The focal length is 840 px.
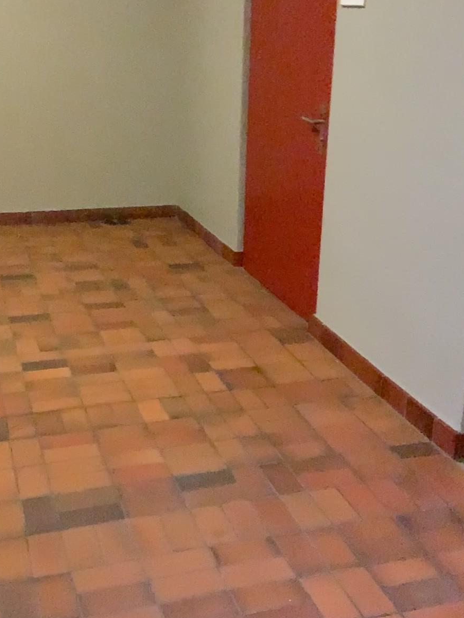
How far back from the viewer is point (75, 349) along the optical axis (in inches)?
152

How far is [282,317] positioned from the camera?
438cm

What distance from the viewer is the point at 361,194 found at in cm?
360

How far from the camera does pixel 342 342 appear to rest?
393 centimetres

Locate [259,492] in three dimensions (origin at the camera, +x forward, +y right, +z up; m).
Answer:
(2.78, 0.09, -0.61)

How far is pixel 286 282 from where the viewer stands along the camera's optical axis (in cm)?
453

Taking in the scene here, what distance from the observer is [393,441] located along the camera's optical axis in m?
3.16

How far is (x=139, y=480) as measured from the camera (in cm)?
283

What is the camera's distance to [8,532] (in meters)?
2.51

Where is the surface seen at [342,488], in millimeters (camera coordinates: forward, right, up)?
(2823, 368, -602)

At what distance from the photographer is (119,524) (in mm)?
2582

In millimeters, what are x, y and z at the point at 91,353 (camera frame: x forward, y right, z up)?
(3835, -641, -205)

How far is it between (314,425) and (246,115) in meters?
2.20
